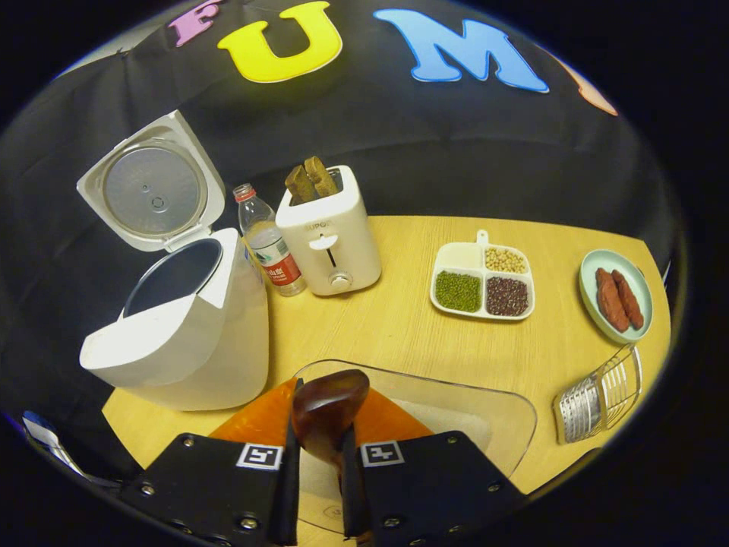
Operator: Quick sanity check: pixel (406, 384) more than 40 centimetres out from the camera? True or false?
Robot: False.
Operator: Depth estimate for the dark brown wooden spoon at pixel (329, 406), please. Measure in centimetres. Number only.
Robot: 7.9
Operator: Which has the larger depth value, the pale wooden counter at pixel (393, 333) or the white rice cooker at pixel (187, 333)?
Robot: pale wooden counter
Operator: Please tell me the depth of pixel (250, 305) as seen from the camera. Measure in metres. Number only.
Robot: 0.295
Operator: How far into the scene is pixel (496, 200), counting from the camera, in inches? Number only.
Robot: 20.8
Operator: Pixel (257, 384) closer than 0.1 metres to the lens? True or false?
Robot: False.
